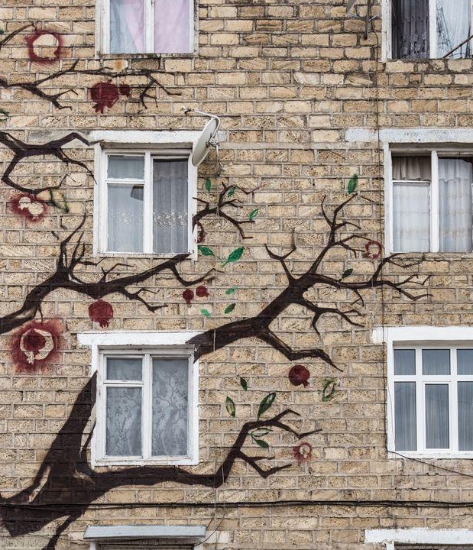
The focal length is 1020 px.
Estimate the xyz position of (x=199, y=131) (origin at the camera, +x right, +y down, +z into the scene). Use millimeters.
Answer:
(-427, -1642, 11663)

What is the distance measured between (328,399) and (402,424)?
89 cm

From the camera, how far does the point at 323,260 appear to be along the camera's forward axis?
1149 cm

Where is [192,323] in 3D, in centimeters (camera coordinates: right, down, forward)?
(-48, 54, 1134)

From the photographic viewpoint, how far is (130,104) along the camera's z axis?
462 inches

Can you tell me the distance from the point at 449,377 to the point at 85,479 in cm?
417

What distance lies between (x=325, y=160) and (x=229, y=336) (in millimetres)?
2290

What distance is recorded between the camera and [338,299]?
11.4 metres

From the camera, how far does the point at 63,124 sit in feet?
38.3

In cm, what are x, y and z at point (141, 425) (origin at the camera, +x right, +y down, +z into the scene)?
(-105, 168, 1135)

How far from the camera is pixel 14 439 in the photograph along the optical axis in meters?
11.1

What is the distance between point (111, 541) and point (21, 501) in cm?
106

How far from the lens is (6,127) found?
11673 mm

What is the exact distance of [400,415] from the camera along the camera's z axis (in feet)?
37.4

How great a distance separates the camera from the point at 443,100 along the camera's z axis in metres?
11.8

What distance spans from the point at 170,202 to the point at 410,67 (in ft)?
10.4

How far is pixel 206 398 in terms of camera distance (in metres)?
11.2

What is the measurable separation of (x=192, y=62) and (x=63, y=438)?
452 centimetres
